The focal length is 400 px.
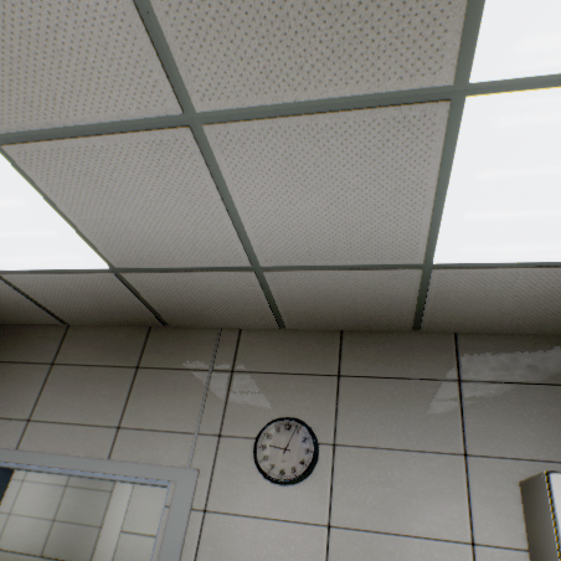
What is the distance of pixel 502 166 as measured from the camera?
165cm

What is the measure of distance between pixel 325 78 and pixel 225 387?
7.13ft

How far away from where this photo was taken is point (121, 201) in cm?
215

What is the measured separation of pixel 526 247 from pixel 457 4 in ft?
4.03

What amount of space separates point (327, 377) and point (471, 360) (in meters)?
1.00

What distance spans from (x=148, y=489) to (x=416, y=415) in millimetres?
4839

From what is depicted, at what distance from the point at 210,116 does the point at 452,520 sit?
2452 mm

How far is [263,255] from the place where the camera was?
2.36 meters

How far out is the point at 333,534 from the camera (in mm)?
2224

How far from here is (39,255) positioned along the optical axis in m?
2.69

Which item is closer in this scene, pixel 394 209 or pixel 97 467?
pixel 394 209

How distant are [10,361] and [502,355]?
3.99 m

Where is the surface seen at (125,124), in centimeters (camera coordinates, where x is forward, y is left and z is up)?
(177, 64, 64)

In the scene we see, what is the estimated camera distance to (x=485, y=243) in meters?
2.02

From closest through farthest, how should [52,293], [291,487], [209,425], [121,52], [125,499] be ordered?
[121,52] < [291,487] < [209,425] < [52,293] < [125,499]

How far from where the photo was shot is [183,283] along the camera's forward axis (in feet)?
9.00

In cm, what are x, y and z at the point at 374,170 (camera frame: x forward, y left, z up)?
(176, -40, 46)

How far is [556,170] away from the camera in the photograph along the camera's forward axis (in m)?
1.63

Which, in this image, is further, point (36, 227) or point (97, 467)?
point (97, 467)

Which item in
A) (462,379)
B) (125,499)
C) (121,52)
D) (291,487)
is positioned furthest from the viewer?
(125,499)

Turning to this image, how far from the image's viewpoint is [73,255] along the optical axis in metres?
2.63

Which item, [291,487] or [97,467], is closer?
[291,487]

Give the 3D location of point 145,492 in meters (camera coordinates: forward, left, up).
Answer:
(5.68, 2.02, -3.18)
